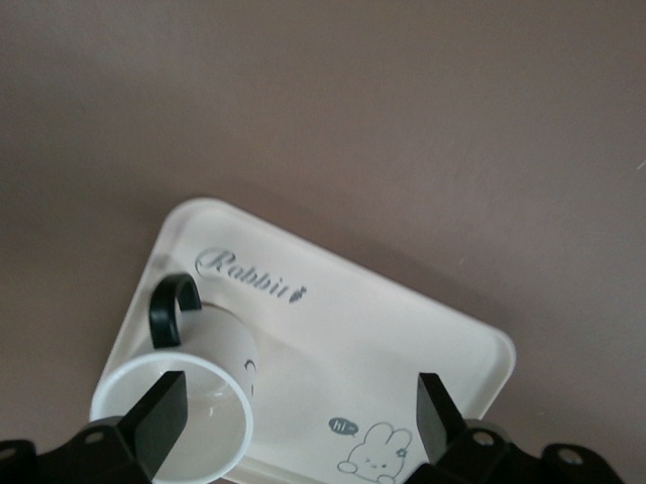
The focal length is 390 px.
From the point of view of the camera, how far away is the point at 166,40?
262 millimetres

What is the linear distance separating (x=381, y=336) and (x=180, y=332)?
0.517 feet

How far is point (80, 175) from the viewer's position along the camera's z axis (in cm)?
27.8

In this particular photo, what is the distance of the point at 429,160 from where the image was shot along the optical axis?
0.963ft

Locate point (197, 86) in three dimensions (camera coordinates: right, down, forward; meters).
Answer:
(-0.089, -0.111, 0.270)

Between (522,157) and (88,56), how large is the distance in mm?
318

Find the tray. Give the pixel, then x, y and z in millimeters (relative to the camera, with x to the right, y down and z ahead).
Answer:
[404,323], at (64, 63, 321)

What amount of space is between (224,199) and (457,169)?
177 millimetres

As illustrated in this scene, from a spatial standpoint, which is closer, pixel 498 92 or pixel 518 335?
pixel 498 92

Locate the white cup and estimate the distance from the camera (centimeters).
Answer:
[218,348], 24.6 centimeters

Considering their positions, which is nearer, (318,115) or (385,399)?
(318,115)

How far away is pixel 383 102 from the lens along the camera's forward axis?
0.281 metres

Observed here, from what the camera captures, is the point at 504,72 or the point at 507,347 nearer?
the point at 504,72

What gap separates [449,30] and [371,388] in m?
0.284

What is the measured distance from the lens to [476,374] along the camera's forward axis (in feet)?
1.108

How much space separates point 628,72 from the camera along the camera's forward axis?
0.289 m

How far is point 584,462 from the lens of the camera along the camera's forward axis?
92 mm

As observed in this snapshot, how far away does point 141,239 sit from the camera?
292 millimetres

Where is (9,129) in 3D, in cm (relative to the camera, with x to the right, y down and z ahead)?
(-21.8, -8.0, 26.7)
